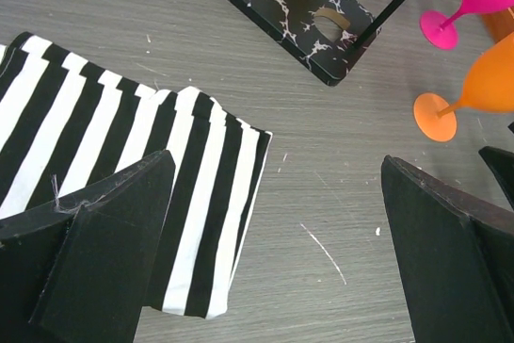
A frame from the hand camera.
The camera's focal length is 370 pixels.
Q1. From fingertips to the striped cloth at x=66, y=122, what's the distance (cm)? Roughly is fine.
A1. About 28 centimetres

